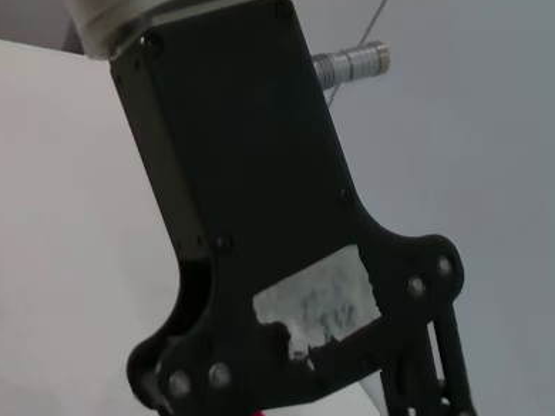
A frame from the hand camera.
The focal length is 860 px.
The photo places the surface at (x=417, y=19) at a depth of 57.1 centimetres.
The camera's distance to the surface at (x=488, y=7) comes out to 52.3 centimetres.
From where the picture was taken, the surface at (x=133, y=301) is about 52.0 centimetres away.
